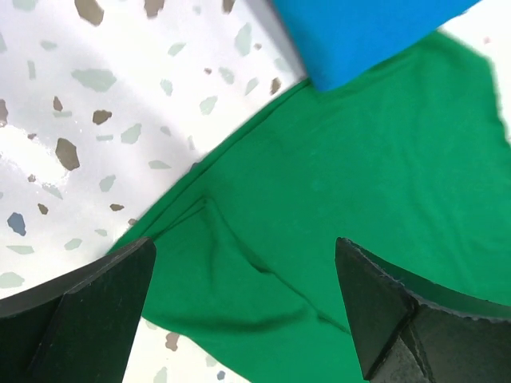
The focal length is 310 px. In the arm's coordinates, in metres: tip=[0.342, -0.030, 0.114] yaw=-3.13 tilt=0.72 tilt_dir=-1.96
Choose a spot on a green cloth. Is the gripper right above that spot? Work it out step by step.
Green cloth: pixel (391, 161)
Going straight down, the gripper lands at: (206, 202)
Offset right in the picture ≈ 0.173 m
Offset up in the picture ≈ 0.028 m
Picture right, in the arm's axes = (cos(yaw), sin(yaw)) = (cos(-3.13), sin(-3.13)) = (-1.000, -0.012)
Picture up, in the arm's axes = (-sin(yaw), cos(yaw)) = (0.012, -1.000)
Move = offset right × picture right + offset up × picture up = 0.173 × (-1.000, -0.012) + 0.028 × (0.012, -1.000) = (-0.173, -0.030) m
New position = tip + move = (0.342, -0.030) + (-0.173, -0.030) = (0.169, -0.060) m
Length of the move = √((-0.173)² + (-0.030)²) = 0.176 m
Lined up (within 0.02 m)? 0.176 ≥ 0.02, so no
